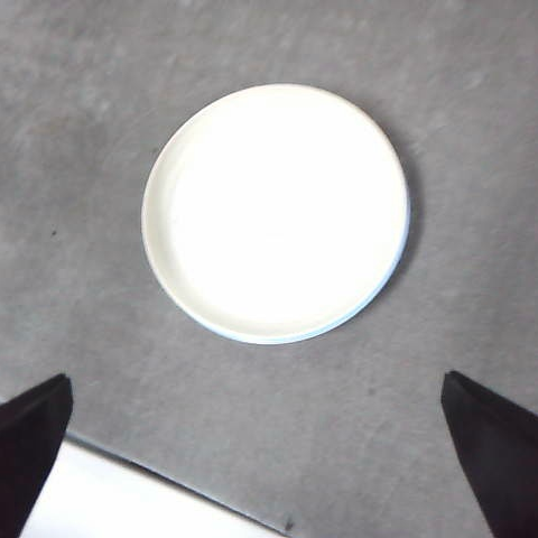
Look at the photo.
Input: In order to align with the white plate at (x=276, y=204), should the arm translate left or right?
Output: right
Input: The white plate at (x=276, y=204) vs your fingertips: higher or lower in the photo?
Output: higher
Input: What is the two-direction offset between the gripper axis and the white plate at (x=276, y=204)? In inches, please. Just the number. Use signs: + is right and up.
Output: [0.6, -1.2]
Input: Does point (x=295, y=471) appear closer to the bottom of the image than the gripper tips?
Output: yes
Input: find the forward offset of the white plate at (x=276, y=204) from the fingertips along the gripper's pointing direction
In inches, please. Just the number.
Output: 11.8
